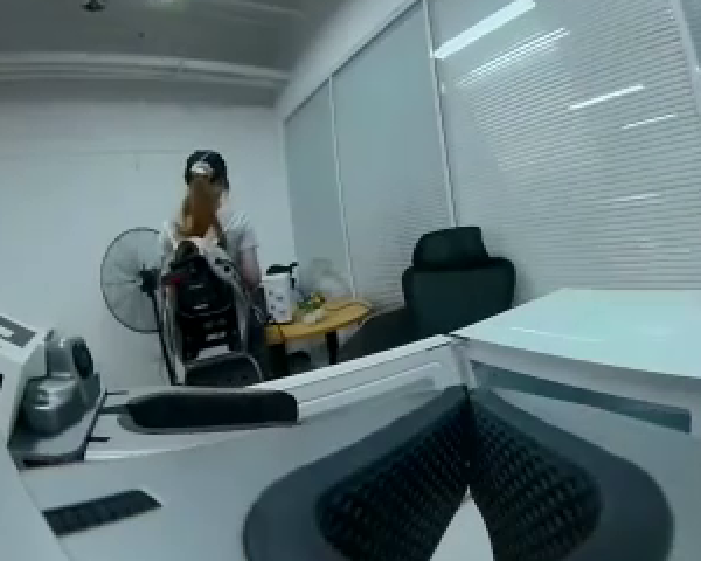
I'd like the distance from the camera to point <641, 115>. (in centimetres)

Approximately 77.2 centimetres.

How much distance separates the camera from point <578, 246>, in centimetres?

Point <578, 246> sits about 109.2 centimetres away.

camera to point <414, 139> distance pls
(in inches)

Looks like 69.9 inches.

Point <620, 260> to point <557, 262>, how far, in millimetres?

Looks like 257 millimetres.

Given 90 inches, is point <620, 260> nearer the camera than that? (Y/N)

Y.

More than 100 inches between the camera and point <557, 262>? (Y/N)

N.

